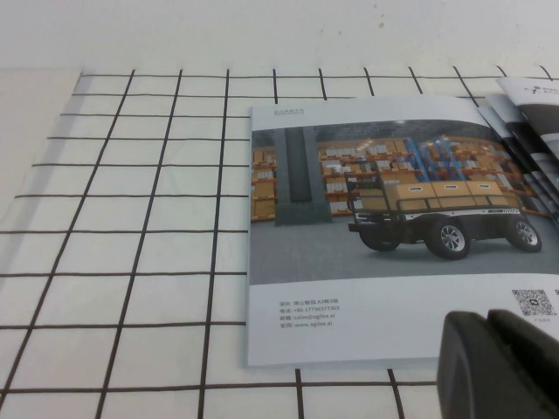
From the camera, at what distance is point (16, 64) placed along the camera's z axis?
551mm

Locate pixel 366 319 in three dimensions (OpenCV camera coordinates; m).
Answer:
(0.050, 0.057, 0.293)

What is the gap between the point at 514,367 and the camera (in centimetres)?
8.6

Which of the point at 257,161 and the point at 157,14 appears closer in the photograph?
the point at 257,161

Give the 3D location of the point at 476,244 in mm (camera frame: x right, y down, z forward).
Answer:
(126, 18, 334)

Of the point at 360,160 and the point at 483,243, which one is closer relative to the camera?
the point at 483,243

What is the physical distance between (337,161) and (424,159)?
0.067 m

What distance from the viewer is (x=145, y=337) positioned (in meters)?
0.293

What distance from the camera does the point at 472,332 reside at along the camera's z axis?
0.098 m

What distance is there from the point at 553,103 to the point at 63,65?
48.0 cm

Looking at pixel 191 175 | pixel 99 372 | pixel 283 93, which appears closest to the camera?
pixel 99 372

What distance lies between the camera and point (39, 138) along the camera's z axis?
45.0cm

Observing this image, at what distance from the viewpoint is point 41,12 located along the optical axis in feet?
1.702

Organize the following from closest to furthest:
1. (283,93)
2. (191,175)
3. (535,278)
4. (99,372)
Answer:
(99,372), (535,278), (191,175), (283,93)

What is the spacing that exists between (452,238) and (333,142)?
14.1 cm

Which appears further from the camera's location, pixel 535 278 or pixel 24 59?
pixel 24 59

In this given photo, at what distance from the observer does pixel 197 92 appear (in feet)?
1.711

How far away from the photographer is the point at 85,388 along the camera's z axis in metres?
0.269

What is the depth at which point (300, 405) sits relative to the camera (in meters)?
0.262

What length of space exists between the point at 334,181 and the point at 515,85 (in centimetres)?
23.0

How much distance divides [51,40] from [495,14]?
454 millimetres

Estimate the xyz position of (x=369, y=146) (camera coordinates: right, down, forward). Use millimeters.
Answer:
(76, -57, 431)

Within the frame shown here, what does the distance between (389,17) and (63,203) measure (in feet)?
1.211
